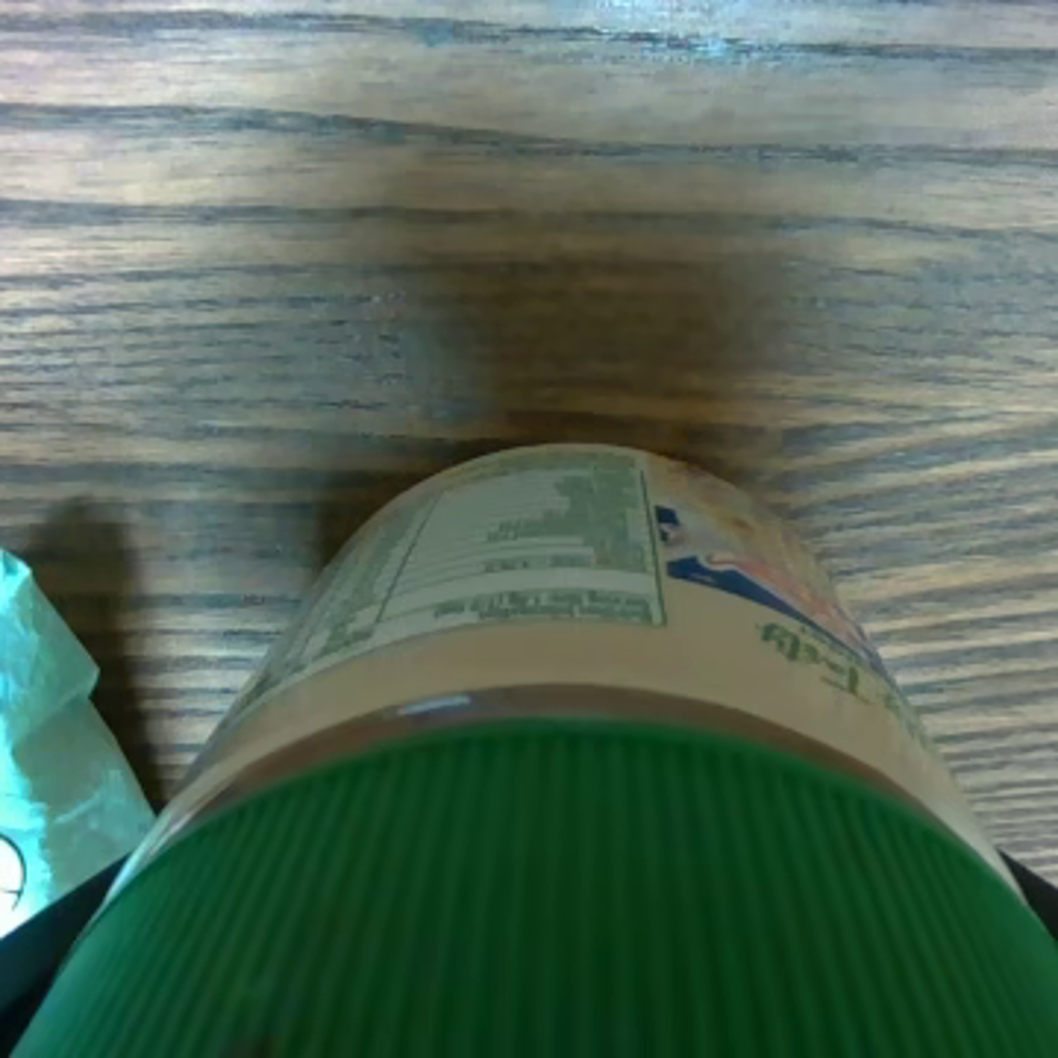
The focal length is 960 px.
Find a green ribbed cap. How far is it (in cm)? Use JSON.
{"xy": [530, 886], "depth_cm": 5.3}
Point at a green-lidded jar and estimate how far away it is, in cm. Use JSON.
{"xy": [565, 824], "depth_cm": 5.7}
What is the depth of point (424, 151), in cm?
9.9
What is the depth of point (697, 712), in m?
0.07
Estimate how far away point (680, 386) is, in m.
0.11
